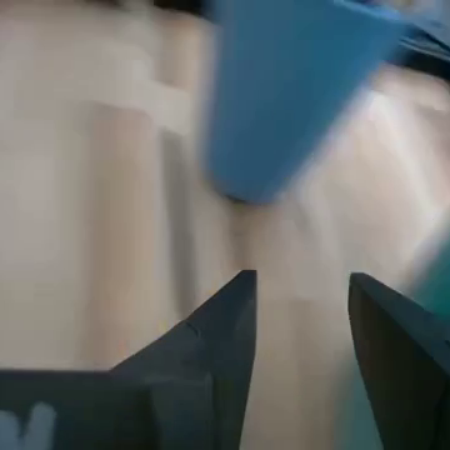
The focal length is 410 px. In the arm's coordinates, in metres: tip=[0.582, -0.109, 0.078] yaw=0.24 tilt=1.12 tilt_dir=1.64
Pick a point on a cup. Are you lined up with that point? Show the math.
Cup: at (286, 86)
Going straight down, the gripper lands at: (232, 396)
Gap right in the image ≈ -0.008 m, ignoring height (the point only appears right of the landing spot because of the viewpoint)
Gap up in the image ≈ 0.089 m
Image right, in the arm's axes = (cos(yaw), sin(yaw)) = (cos(0.24), sin(0.24)) = (0.971, 0.238)
Image up, in the arm's axes = (-sin(yaw), cos(yaw)) = (-0.238, 0.971)
Move = gap right * image right + gap up * image up = -0.008 * (0.971, 0.238) + 0.089 * (-0.238, 0.971) = (-0.029, 0.085) m
New position = tip + move = (0.582, -0.109) + (-0.029, 0.085) = (0.553, -0.024) m
Distance to move = sqrt((-0.029)^2 + 0.085^2) = 0.090 m
Lined up (within 0.02 m)? 0.090 >= 0.02, so no
